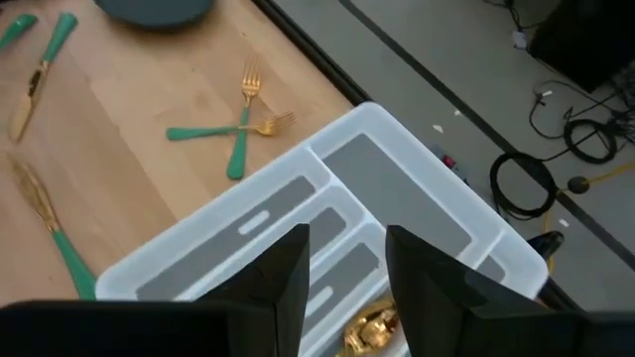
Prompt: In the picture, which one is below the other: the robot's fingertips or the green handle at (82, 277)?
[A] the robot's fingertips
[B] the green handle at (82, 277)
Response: B

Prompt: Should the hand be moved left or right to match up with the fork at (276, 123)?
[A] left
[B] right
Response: A

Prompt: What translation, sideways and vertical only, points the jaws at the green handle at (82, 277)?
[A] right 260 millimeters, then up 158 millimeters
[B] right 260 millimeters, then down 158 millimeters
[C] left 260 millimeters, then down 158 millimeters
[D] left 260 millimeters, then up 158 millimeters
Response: C

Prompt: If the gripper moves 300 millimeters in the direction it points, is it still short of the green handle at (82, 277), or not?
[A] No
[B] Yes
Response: A

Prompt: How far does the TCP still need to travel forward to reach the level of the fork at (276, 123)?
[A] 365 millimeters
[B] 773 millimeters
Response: A

